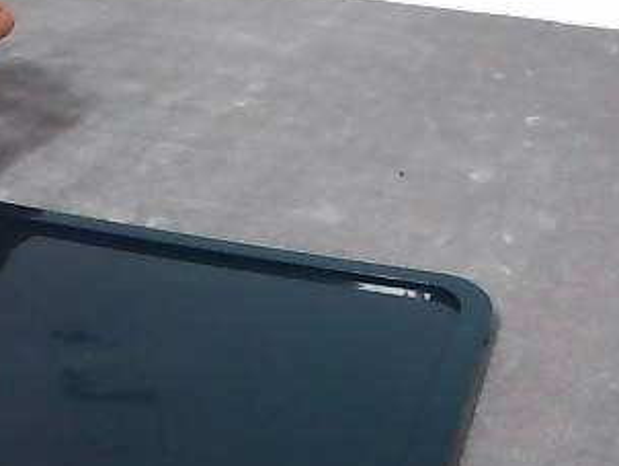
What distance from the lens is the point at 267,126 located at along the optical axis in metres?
0.53

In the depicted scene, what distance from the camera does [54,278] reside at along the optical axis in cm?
38.5

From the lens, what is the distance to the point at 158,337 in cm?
35.0

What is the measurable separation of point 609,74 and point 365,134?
0.20 metres

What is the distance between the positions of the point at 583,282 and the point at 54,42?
40.6 cm

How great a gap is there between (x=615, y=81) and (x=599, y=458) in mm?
371

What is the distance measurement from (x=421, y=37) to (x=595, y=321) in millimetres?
357

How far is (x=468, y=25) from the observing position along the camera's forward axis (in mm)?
694

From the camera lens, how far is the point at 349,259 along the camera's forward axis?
391 mm

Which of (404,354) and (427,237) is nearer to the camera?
(404,354)

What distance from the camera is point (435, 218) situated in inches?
17.05

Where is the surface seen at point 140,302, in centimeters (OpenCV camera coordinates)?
(-6.4, 2.7, 36.9)

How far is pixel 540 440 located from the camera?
0.980 ft

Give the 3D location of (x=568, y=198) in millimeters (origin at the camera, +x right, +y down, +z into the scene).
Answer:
(129, -18, 452)

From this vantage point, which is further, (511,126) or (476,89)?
(476,89)

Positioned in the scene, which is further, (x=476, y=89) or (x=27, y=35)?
(x=27, y=35)

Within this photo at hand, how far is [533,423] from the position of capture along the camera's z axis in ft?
1.00

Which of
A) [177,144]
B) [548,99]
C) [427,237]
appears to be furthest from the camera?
[548,99]

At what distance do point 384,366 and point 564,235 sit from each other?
138mm

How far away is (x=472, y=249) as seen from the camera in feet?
1.34

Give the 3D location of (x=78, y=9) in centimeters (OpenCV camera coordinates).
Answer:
(-15.9, -15.7, 70.3)

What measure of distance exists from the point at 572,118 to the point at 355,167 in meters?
0.15

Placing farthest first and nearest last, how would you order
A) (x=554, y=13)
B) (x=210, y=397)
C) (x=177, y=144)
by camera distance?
(x=554, y=13) → (x=177, y=144) → (x=210, y=397)
